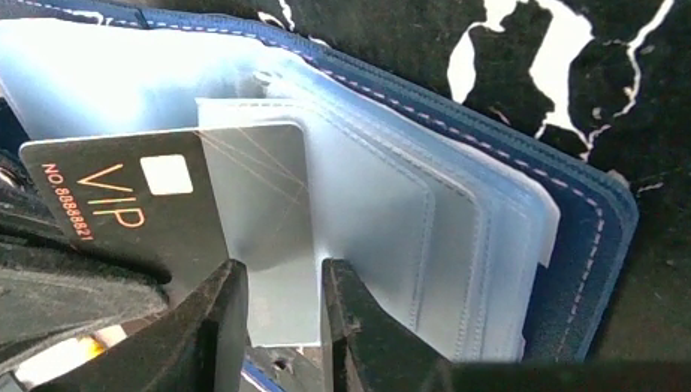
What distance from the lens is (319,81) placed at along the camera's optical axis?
113mm

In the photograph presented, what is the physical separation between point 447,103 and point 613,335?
0.049 m

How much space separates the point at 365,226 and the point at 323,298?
2.0 cm

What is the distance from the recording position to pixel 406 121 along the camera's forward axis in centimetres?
10.6

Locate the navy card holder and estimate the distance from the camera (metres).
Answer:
[576,249], 0.100 metres

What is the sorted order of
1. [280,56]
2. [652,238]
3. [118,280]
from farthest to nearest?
1. [118,280]
2. [280,56]
3. [652,238]

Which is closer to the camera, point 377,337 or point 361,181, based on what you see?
point 377,337

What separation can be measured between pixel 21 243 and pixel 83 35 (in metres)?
0.048

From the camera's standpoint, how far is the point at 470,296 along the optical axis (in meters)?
0.120

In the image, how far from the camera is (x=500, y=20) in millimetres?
87

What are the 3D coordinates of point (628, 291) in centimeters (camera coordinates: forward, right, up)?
(10.2, 4.4, -1.5)

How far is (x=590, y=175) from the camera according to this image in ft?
0.302

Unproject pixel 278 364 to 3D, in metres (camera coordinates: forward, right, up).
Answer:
(0.273, -0.028, -0.071)

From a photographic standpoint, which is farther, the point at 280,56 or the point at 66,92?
the point at 66,92

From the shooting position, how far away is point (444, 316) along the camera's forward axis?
5.06 inches

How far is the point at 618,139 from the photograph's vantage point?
0.086m

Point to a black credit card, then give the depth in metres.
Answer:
(126, 196), 0.131 metres

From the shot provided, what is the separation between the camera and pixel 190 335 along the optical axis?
0.096 meters
